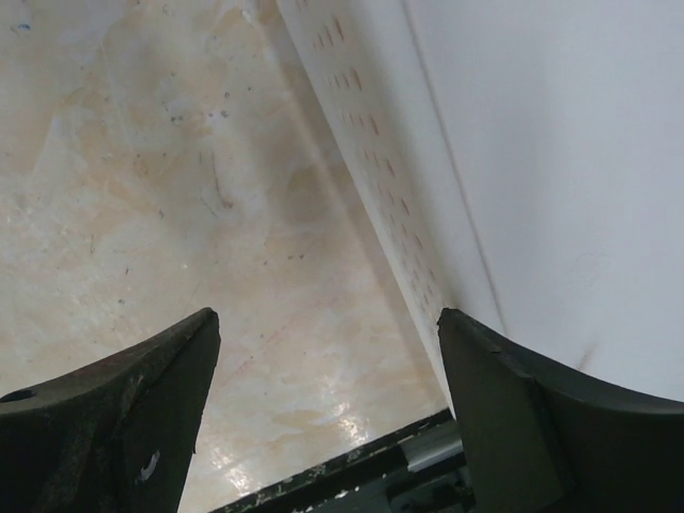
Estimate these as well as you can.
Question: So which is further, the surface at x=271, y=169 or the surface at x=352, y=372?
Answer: the surface at x=352, y=372

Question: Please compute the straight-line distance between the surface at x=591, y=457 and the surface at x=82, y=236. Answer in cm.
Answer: 20.6 centimetres

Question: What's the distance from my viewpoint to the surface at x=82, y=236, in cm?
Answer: 19.1 centimetres

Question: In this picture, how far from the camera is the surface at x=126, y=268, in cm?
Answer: 20.0 centimetres

